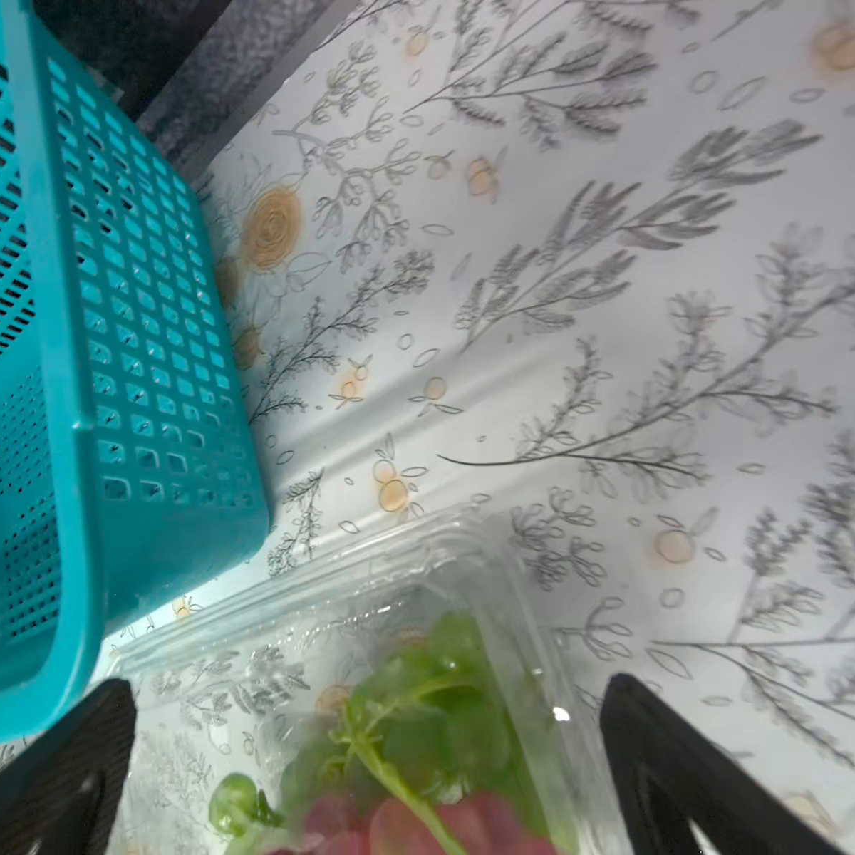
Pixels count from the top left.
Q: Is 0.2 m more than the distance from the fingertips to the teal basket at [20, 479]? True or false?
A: False
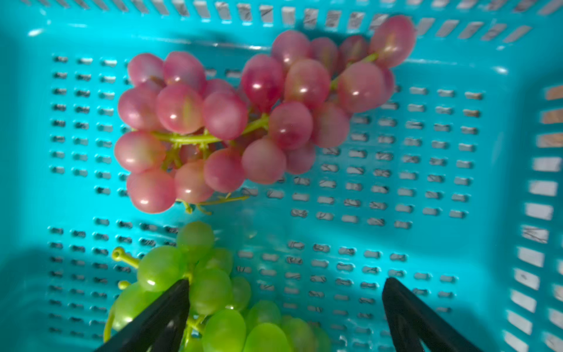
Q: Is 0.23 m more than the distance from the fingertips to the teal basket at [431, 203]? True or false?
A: True
